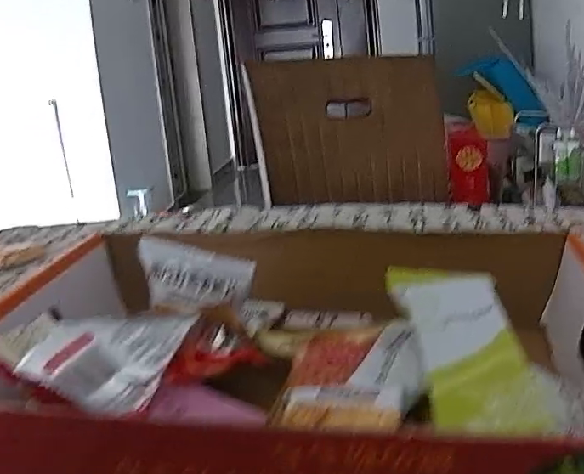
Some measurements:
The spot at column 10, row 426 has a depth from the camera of 0.222 m.
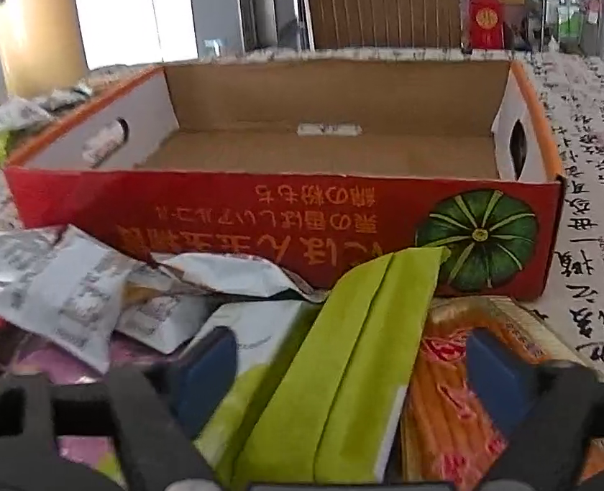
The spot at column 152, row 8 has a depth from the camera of 2.720 m.
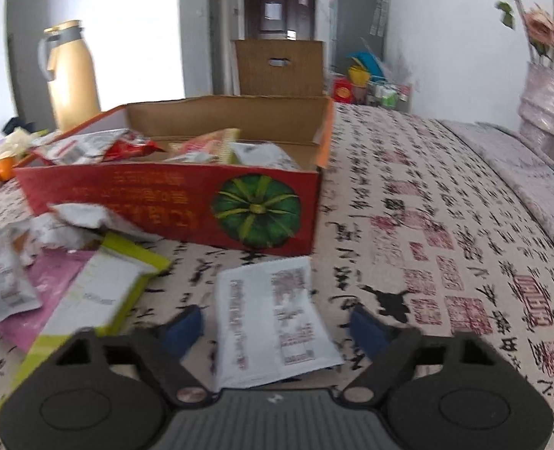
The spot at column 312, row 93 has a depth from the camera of 1.143 m.
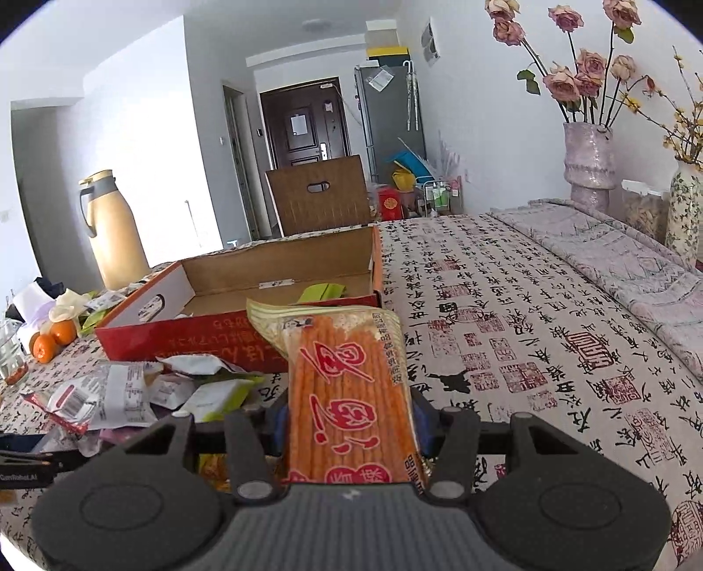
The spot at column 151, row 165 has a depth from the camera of 2.387 m.
